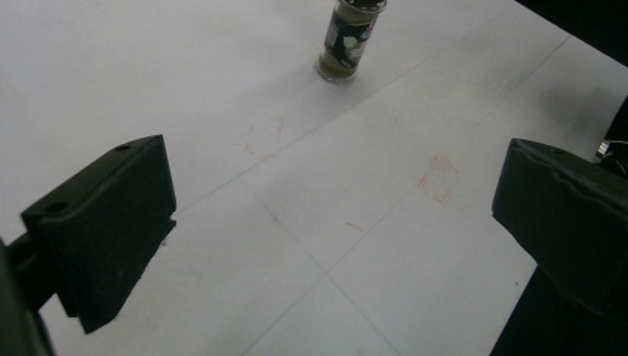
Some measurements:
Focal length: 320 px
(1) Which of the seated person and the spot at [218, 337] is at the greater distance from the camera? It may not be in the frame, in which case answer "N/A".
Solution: N/A
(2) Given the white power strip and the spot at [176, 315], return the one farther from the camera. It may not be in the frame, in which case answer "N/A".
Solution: N/A
